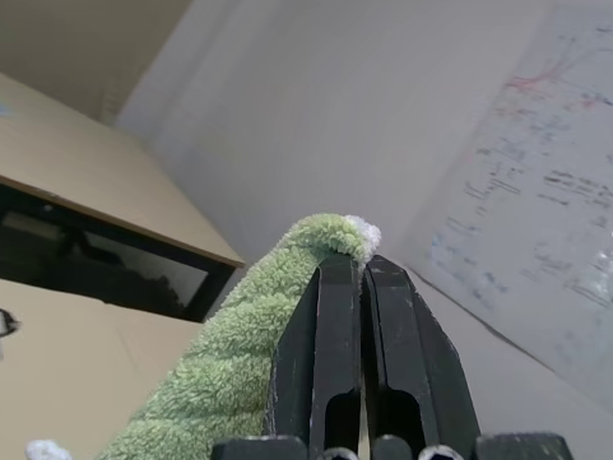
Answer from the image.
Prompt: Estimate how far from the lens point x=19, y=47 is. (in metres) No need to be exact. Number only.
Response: 2.06

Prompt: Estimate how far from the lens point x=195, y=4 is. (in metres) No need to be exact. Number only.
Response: 2.39

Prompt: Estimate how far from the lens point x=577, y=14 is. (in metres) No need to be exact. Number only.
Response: 1.35

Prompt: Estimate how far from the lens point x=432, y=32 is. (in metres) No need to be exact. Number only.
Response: 1.66

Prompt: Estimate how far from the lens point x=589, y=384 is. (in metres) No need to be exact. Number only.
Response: 1.09

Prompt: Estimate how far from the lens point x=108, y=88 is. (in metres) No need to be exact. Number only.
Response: 2.38

